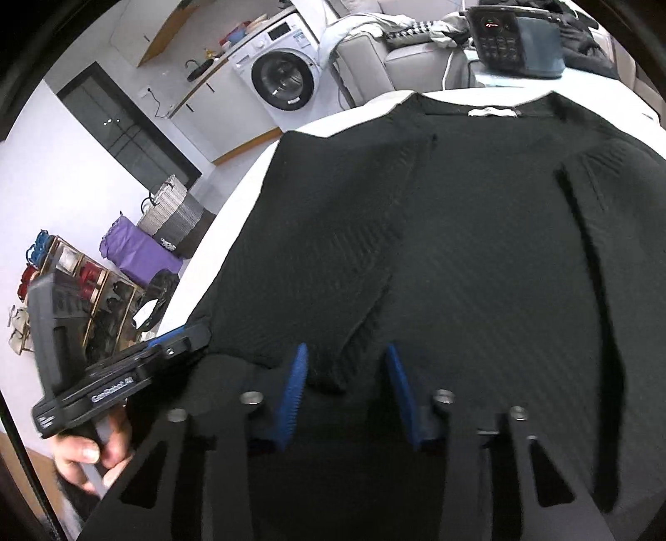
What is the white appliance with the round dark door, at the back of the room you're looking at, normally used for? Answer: Washing clothes
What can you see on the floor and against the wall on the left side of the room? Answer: A purple bag, a woven basket and a rack of shoes
Range to pixel (334, 269)? Answer: 159 mm
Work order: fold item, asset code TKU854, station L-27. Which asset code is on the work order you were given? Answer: TKU854
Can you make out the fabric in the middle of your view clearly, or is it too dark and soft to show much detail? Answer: Dark and soft, only faint texture
